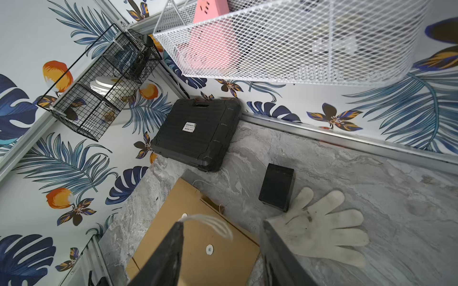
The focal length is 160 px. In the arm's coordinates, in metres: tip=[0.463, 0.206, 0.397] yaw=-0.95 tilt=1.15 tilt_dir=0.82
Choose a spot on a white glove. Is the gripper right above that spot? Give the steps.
White glove: at (310, 230)
Spot straight below the gripper: (289, 259)
Gap right in the image ≈ 0.062 m
Gap up in the image ≈ 0.050 m
Image right, in the arm's axes = (cos(yaw), sin(yaw)) = (cos(-0.95), sin(-0.95)) = (0.582, -0.813)
Image up, in the arm's axes = (-sin(yaw), cos(yaw)) = (0.813, 0.582)
Move = gap right × image right + gap up × image up = 0.062 × (0.582, -0.813) + 0.050 × (0.813, 0.582) = (0.077, -0.021) m
New position = tip + move = (0.463, 0.206) + (0.077, -0.021) = (0.540, 0.185) m
Length of the move = √(0.077² + (-0.021)²) = 0.080 m
Lined up (within 0.02 m)? 0.080 ≥ 0.02, so no
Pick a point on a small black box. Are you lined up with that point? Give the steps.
Small black box: at (279, 179)
Spot straight below the gripper: (289, 259)
Gap right in the image ≈ 0.017 m (as if seen from straight overhead; perspective puts the point's pixel left of the landing spot)
Gap up in the image ≈ 0.163 m
Image right, in the arm's axes = (cos(yaw), sin(yaw)) = (cos(-0.95), sin(-0.95)) = (0.582, -0.813)
Image up, in the arm's axes = (-sin(yaw), cos(yaw)) = (0.813, 0.582)
Move = gap right × image right + gap up × image up = 0.017 × (0.582, -0.813) + 0.163 × (0.813, 0.582) = (0.142, 0.081) m
New position = tip + move = (0.463, 0.206) + (0.142, 0.081) = (0.605, 0.287) m
Length of the move = √(0.142² + 0.081²) = 0.163 m
Lined up (within 0.02 m)? 0.163 ≥ 0.02, so no
